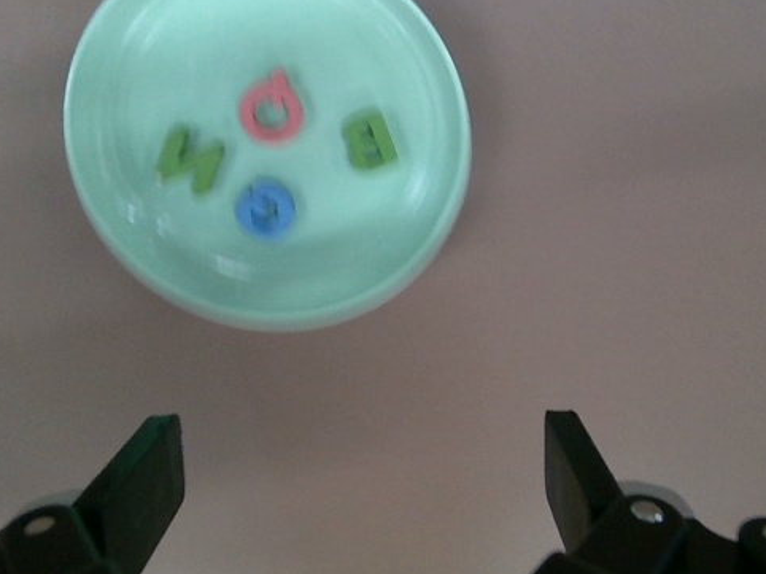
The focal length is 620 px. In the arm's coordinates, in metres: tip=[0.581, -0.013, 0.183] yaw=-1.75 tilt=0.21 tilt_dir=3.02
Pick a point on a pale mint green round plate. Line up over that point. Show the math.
Pale mint green round plate: pixel (226, 10)
Spot straight below the gripper: (376, 203)
Offset right in the picture ≈ -0.071 m
Offset up in the picture ≈ 0.102 m
Picture right, in the arm's axes = (cos(yaw), sin(yaw)) = (cos(-1.75), sin(-1.75)) = (-0.178, -0.984)
Picture up, in the arm's axes = (-sin(yaw), cos(yaw)) = (0.984, -0.178)
Move = offset right * picture right + offset up * picture up = -0.071 * (-0.178, -0.984) + 0.102 * (0.984, -0.178) = (0.113, 0.052) m
Target = tip + move = (0.581, -0.013) + (0.113, 0.052) = (0.694, 0.039) m
Length of the move = sqrt(0.113^2 + 0.052^2) = 0.124 m
Already lined up (within 0.02 m)? 0.124 >= 0.02, so no
